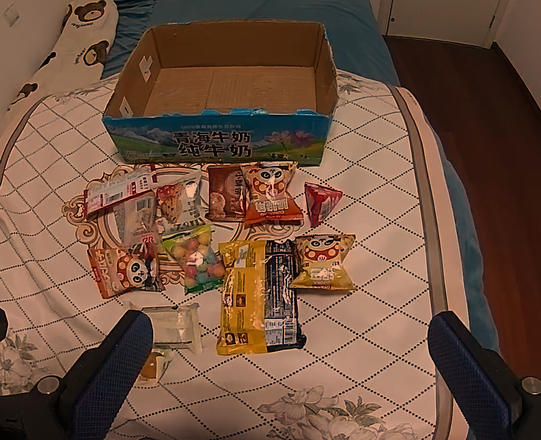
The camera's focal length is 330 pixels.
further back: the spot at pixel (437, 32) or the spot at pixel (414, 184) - The spot at pixel (437, 32)
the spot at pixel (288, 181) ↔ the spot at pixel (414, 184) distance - 0.19 m
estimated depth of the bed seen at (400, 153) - 0.49 m
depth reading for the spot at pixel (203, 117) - 0.42 m
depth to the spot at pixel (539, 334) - 0.97 m
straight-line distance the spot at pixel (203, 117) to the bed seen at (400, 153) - 0.31 m
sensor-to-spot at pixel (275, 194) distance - 0.47 m
